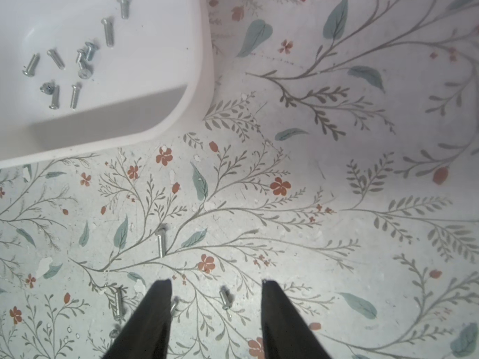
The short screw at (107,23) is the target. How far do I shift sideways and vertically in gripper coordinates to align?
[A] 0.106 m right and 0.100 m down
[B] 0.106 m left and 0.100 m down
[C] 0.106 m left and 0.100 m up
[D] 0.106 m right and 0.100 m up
C
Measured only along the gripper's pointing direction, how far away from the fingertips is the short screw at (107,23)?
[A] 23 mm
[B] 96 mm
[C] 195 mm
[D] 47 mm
C
